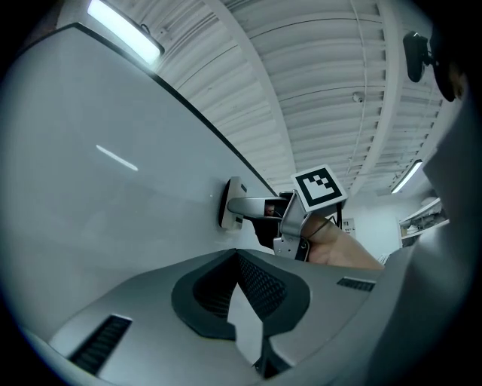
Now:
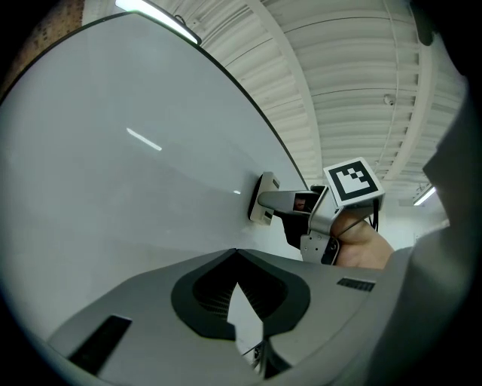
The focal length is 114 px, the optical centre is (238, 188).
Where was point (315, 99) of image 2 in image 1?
[282, 104]
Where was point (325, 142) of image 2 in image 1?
[296, 146]
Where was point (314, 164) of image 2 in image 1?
[287, 169]
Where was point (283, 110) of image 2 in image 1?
[251, 118]
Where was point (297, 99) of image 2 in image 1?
[265, 105]
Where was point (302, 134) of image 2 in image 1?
[272, 140]
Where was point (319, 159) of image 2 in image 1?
[292, 163]
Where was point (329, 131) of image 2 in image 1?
[299, 135]
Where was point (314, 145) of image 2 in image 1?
[285, 151]
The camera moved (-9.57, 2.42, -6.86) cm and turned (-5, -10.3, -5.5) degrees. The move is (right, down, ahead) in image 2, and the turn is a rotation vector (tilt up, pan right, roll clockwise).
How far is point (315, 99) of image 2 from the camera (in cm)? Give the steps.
Same point in image 1: (282, 104)
Lens distortion: too large to triangulate
Estimated depth ≈ 102.7 cm
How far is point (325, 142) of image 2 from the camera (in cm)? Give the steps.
Same point in image 1: (296, 146)
Lens distortion: too large to triangulate
Estimated depth ≈ 152.4 cm
